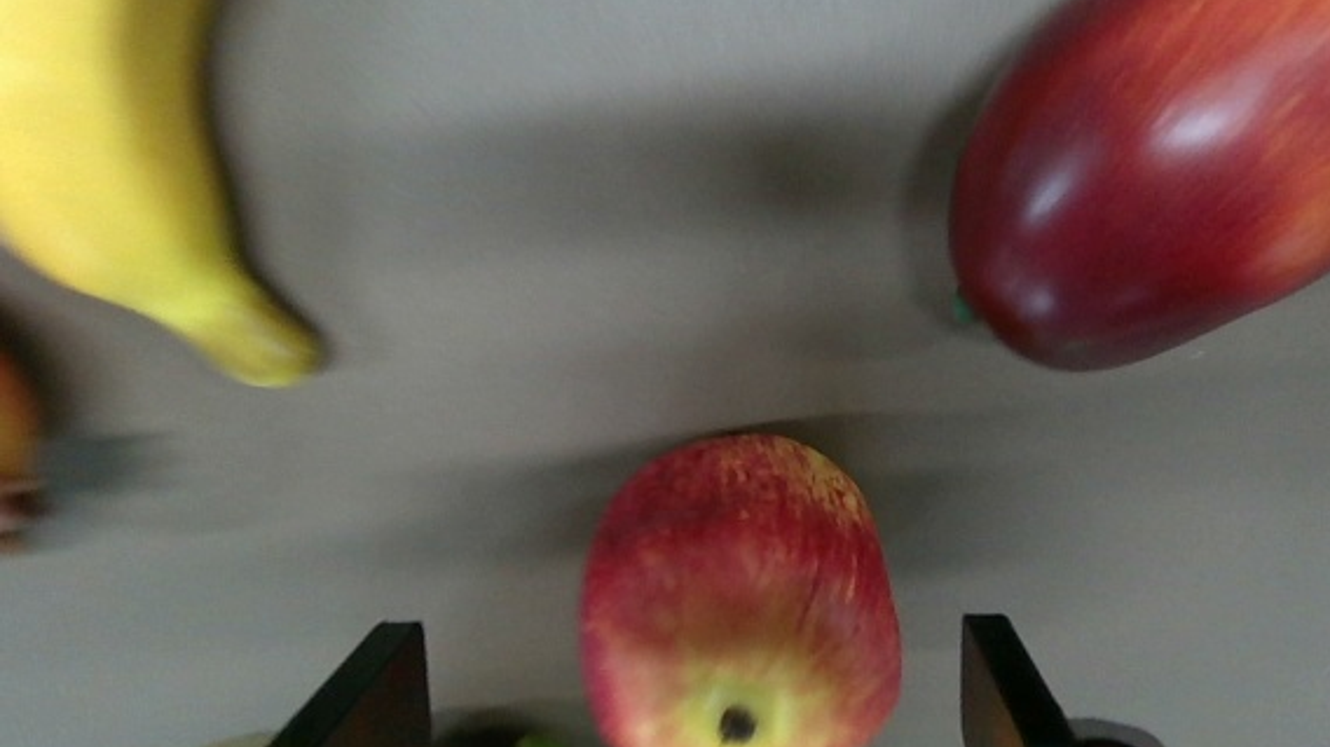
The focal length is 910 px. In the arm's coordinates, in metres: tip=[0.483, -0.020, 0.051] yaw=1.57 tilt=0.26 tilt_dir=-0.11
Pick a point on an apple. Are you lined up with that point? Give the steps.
Apple: pixel (741, 631)
Where the gripper would land: (704, 600)
Gap right in the image ≈ 0.007 m
Gap up in the image ≈ -0.005 m
Image right, in the arm's axes = (cos(yaw), sin(yaw)) = (cos(1.57), sin(1.57)) = (0.001, 1.000)
Image up, in the arm's axes = (-sin(yaw), cos(yaw)) = (-1.000, 0.001)
Move = gap right * image right + gap up * image up = 0.007 * (0.001, 1.000) + (-0.005) * (-1.000, 0.001) = (0.005, 0.007) m
Target = tip + move = (0.483, -0.020) + (0.005, 0.007) = (0.488, -0.013) m
Length of the move = sqrt(0.005^2 + 0.007^2) = 0.009 m
Lined up (within 0.02 m)? 0.009 < 0.02, so yes
